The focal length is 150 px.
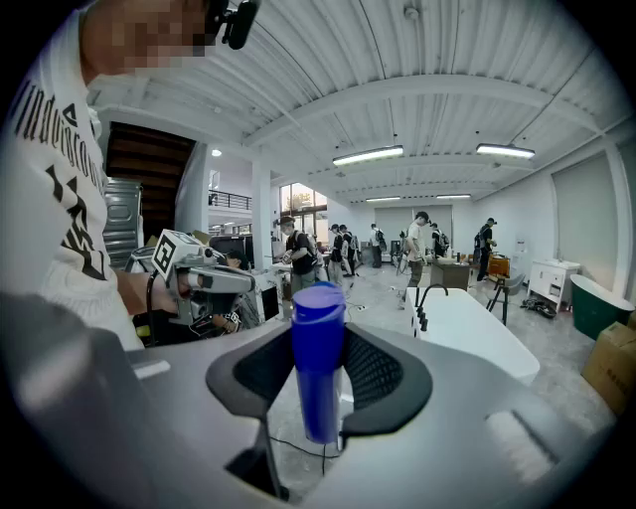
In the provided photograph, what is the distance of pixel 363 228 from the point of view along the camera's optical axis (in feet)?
16.652

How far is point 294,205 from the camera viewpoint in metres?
5.310

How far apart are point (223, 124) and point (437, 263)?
406.3 centimetres

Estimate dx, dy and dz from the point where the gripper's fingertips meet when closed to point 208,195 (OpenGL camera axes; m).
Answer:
(-1.559, 0.822, -1.634)

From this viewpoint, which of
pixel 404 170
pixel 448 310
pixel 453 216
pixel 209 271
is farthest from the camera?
pixel 453 216

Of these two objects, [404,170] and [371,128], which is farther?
[404,170]

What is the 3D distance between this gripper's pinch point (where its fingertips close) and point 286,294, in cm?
260.1

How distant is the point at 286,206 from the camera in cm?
545.9

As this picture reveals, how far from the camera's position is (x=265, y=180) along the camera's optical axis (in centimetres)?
238.6

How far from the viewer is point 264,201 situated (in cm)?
238.3

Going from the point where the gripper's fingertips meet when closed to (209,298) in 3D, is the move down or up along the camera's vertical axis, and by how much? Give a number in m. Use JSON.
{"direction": "down", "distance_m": 0.033}

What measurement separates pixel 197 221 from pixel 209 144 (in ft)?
3.725

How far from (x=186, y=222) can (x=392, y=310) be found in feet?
12.389

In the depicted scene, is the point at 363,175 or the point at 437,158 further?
the point at 363,175

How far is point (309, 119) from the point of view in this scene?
4.876 ft

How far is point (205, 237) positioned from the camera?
1.584 metres

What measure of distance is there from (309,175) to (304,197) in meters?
1.502

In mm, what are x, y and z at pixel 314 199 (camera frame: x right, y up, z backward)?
(-193, 1736, -4935)

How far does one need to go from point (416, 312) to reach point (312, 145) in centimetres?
291.4

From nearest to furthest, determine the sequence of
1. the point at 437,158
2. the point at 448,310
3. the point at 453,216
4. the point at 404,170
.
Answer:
the point at 448,310, the point at 437,158, the point at 404,170, the point at 453,216

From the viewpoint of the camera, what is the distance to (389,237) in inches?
194.36

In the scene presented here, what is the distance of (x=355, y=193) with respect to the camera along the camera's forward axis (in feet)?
15.232

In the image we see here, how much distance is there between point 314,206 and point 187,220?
373.3cm

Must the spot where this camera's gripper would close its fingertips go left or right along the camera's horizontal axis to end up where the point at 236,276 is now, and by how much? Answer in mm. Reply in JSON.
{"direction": "left", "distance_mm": 124}

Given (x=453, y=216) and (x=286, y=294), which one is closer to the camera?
(x=286, y=294)

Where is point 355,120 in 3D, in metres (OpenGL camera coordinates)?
(0.499, 1.845, -1.710)

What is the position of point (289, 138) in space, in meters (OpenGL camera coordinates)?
(-0.509, 1.865, -2.138)
